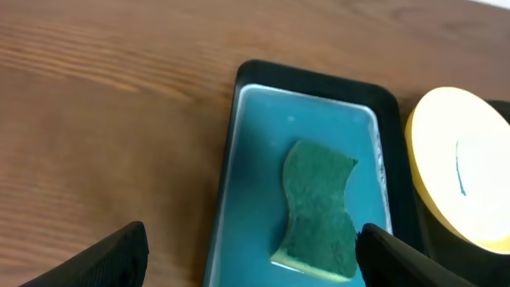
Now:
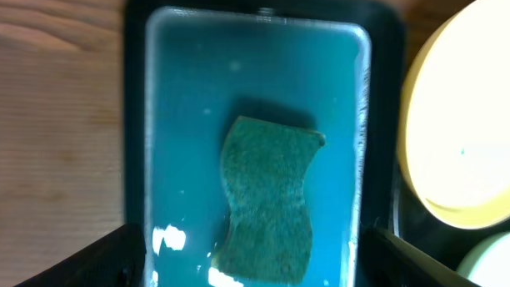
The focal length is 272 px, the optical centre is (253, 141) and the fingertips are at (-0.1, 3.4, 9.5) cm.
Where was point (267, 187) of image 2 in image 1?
[320, 187]
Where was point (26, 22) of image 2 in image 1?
[167, 84]
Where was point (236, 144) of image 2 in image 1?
[296, 156]
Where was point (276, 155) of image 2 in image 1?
[324, 166]
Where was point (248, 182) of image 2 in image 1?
[305, 184]
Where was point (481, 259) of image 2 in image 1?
out of view
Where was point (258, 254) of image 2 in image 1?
[316, 241]
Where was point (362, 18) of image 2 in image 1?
[370, 100]
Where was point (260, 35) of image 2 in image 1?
[307, 105]
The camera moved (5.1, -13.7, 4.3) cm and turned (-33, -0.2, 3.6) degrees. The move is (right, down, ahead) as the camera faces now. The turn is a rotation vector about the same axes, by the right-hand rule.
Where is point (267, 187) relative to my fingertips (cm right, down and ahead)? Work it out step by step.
Same point in image 1: (320, 187)
Lens distortion: small
With the camera's turn undone = (320, 187) rotated by (33, 0.2, -3.6) degrees = (324, 18)
Shift in y = 18 − 187 = -169 px
Pixels from centre = 18 − 141 = -123 px
Depth = (focal length × move down − pixels from centre × move ahead) ÷ shift = (272 × (-13.7) − (-123) × 4.3) ÷ (-169) = (-3726.4 − (-528.9)) ÷ (-169) = -3197.5 ÷ (-169) = 18.9 cm
Right of the camera = (x − centre x) × depth ÷ focal length = (267 − 253) × 18.9 ÷ 272 = 1.0 cm
Down from the camera = (y − centre y) × depth ÷ focal length = (187 − 141) × 18.9 ÷ 272 = 3.2 cm
Offset = (right, down, depth) − fingertips = (1.0, 3.2, 18.9) − (-0.1, 3.4, 9.5) = (1.1, -0.2, 9.4) cm
Would closing now pinch that exact spot? no
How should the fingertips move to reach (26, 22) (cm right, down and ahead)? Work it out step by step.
Same point in image 1: (167, 84)
Lens distortion: small
With the camera's turn undone = (167, 84) rotated by (33, 0.2, -3.6) degrees = (126, -120)
Shift in y = -120 − 22 = -142 px
Pixels from centre = -120 − 141 = -261 px
Depth = (focal length × move down − pixels from centre × move ahead) ÷ shift = (272 × (-13.7) − (-261) × 4.3) ÷ (-142) = (-3726.4 − (-1122.3)) ÷ (-142) = -2604.1 ÷ (-142) = 18.3 cm
Right of the camera ≈ -15.5 cm
Down from the camera ≈ -8.1 cm
Offset = (right, down, depth) − fingertips = (-15.5, -8.1, 18.3) − (-0.1, 3.4, 9.5) = (-15.4, -11.5, 8.8) cm
Would closing now pinch that exact spot? no
